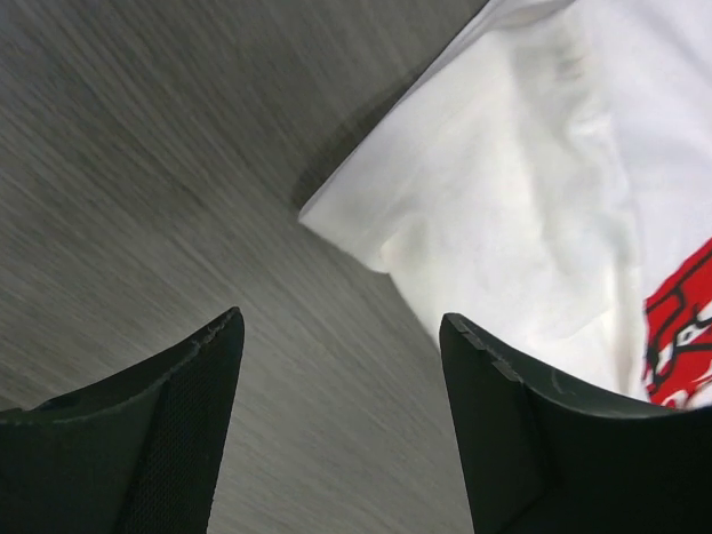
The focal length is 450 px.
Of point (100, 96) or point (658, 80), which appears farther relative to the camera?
point (658, 80)

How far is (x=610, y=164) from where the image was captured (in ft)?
0.621

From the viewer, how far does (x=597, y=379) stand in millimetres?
296

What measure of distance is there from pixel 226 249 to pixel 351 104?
0.257 ft

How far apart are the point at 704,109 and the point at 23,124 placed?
0.321 meters

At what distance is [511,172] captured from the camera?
0.217m

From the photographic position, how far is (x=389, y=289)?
0.222 metres

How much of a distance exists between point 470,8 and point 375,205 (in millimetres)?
89

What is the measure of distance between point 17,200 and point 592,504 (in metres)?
0.186

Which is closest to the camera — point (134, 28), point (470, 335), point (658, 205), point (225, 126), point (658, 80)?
point (470, 335)

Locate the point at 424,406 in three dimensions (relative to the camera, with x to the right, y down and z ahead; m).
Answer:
(0.040, 0.082, 0.264)

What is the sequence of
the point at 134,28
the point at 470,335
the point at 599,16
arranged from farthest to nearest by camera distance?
the point at 599,16, the point at 134,28, the point at 470,335

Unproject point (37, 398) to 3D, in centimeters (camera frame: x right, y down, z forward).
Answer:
(-13.3, 5.5, 18.4)

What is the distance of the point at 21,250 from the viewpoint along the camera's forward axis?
0.161 metres

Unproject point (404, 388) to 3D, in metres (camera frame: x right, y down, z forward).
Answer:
(0.027, 0.068, 0.252)

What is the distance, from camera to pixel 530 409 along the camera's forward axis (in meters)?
0.079

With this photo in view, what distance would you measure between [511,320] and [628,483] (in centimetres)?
20.1

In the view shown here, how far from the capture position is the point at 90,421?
0.061 metres

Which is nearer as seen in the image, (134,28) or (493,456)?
(493,456)

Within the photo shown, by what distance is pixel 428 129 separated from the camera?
0.620ft

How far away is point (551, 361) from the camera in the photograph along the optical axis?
27.3 centimetres

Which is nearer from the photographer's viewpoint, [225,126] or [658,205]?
[225,126]

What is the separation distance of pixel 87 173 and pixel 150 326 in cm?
6.7
